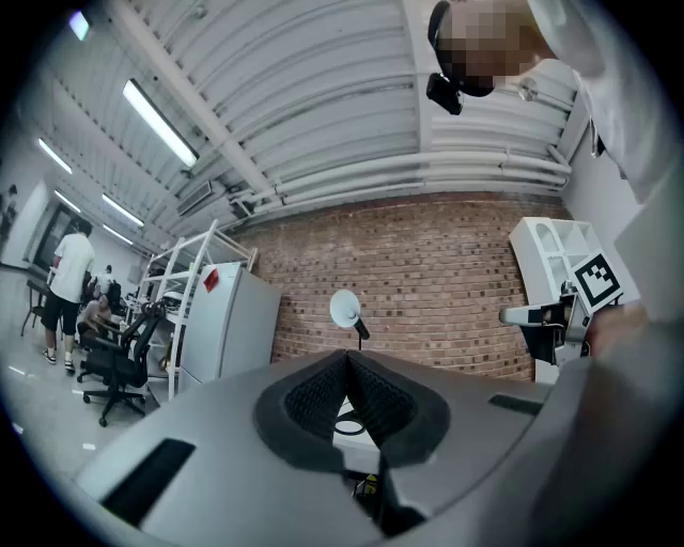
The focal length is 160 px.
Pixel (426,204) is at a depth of 1.5 m.
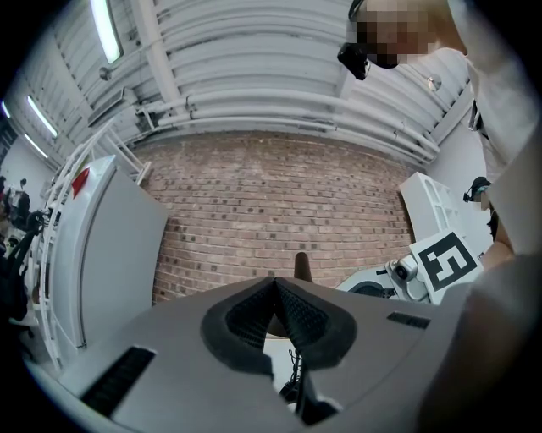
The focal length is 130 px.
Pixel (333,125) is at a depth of 1.1 m.
